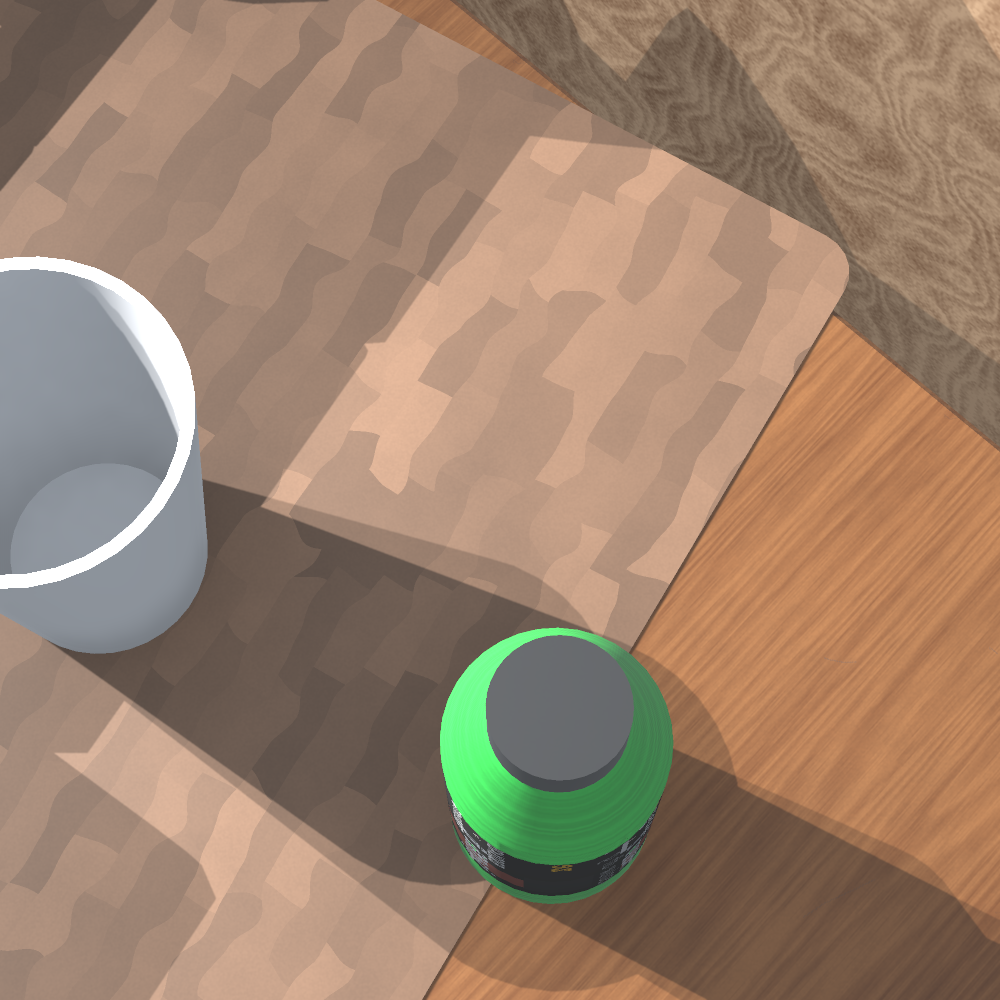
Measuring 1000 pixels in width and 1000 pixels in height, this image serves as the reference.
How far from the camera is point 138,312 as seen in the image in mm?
450

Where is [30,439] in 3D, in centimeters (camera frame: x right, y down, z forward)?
(-11.8, -1.5, 51.6)

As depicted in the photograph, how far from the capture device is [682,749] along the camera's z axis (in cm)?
51.8

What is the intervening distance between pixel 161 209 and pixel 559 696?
22.2 centimetres

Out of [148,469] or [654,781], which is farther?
[148,469]

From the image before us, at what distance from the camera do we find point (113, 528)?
20.99 inches

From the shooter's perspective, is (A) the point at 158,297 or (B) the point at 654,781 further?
(A) the point at 158,297

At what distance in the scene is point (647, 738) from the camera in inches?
17.06

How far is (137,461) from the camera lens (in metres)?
0.53

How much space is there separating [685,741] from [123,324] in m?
0.17

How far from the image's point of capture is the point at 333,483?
0.54 metres

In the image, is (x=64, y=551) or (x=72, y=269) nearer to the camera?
(x=72, y=269)

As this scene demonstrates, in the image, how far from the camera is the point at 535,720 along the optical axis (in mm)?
412

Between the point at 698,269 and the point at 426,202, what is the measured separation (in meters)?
0.08

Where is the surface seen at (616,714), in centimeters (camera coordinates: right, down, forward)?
(2.3, 4.3, 41.3)

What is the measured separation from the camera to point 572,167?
0.57 meters
